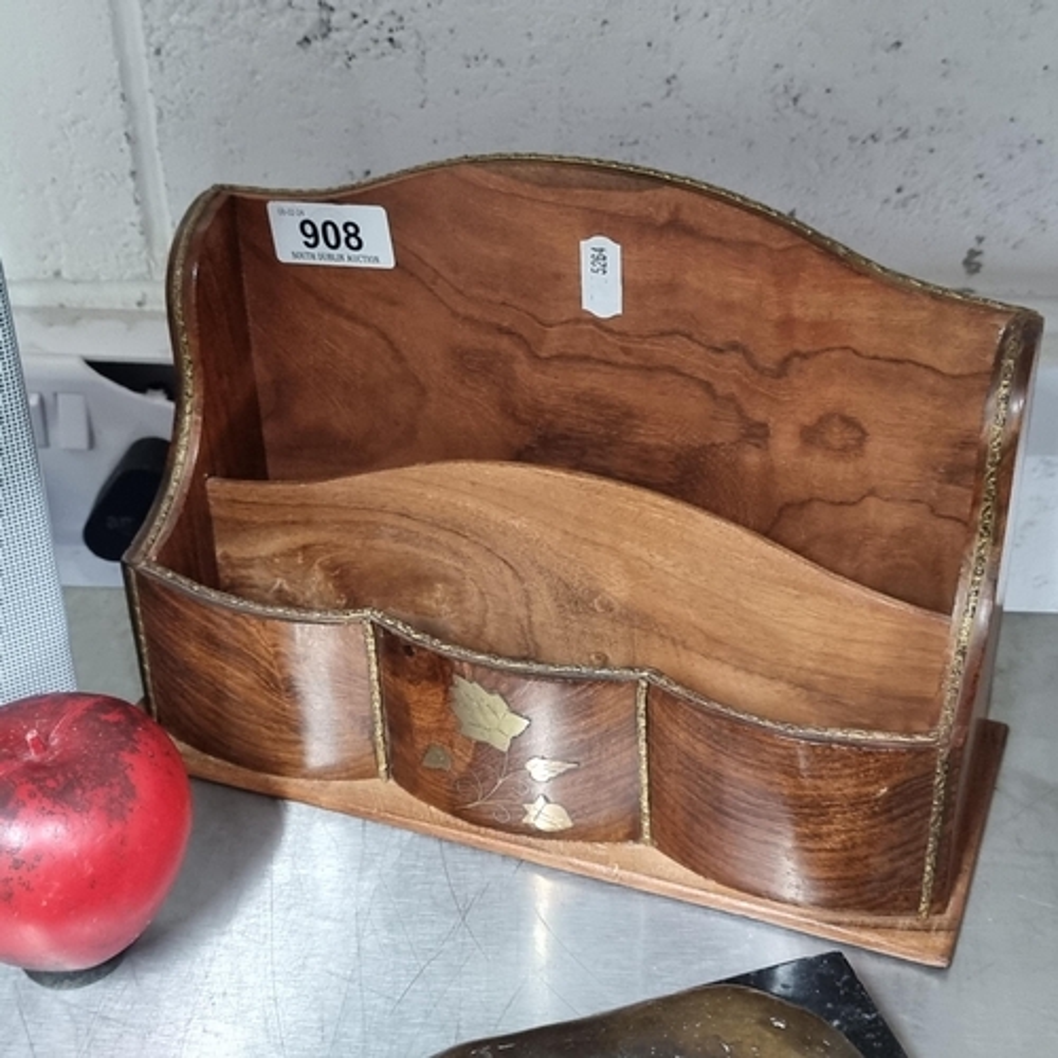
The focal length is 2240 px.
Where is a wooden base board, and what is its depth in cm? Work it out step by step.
Position in the image: (648, 862)
Endpoints: (191, 773), (965, 900)
Apparent span = √((965 − 191)² + (900 − 773)²) = 784 px
Real span ≈ 26.0 cm
Depth = focal length × real span ÷ apparent span = 2240 × 26.0 ÷ 784 = 74.3 cm
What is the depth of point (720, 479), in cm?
79.2
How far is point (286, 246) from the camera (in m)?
0.802
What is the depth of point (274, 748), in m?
0.775
